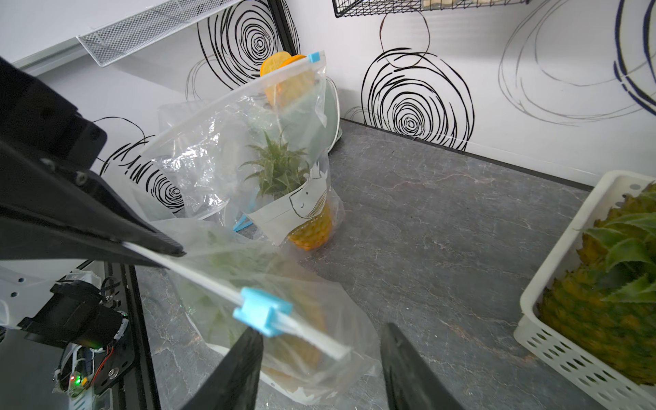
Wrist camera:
**Question:** Sideways move to line up with the white basket seen at (584, 363), please. Report lengths in centimeters. Leave out the unit. Use signs: + is left.
**Answer:** -24.9

**Question:** Tell me the sideways distance I'd have to cover to line up with the pineapple seen at (591, 288). Report lengths in centimeters. Leave out the unit. Count left as positive.
**Answer:** -24.6

**Question:** Robot self-check: advance 6 cm in gripper direction; still short of the pineapple seen at (591, 288)? Return a boolean.
**Answer:** true

**Question:** Quick check: fingertips to the white basket seen at (584, 363), along the approach axis, how far (centimeters)? Leave out the unit.
**Answer:** 7.1

